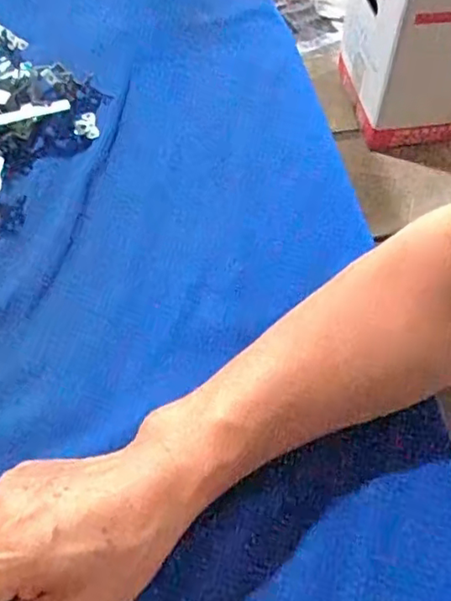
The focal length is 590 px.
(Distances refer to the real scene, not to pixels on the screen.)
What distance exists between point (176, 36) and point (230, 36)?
5.4 centimetres

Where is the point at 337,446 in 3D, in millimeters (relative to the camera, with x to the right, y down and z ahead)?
(66, 85, 374)

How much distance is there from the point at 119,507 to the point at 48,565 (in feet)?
0.129

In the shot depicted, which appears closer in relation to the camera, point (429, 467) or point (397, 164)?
point (429, 467)

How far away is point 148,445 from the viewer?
32.9 cm

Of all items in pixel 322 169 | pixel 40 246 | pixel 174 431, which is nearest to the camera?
pixel 174 431

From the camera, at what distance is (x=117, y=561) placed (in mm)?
290

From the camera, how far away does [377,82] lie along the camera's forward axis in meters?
1.226

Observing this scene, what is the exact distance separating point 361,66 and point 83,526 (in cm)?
117.9

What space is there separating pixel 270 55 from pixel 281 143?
9.5cm

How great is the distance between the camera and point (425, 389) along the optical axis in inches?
14.39

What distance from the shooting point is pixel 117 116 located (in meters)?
0.508

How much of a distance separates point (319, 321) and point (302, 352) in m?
0.023

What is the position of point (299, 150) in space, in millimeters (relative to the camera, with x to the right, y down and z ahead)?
(66, -132, 512)

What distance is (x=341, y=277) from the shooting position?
373mm

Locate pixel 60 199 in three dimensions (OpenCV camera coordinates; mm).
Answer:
(-135, -82, 473)

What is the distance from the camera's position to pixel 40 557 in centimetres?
27.3

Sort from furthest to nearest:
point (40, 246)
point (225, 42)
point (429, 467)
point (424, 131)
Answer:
1. point (424, 131)
2. point (225, 42)
3. point (40, 246)
4. point (429, 467)

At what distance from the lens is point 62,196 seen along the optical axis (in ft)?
1.551

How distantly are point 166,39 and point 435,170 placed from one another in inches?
35.15

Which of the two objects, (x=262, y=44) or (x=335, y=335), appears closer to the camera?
(x=335, y=335)

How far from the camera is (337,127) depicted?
131.0cm

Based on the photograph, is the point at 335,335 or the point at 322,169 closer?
the point at 335,335
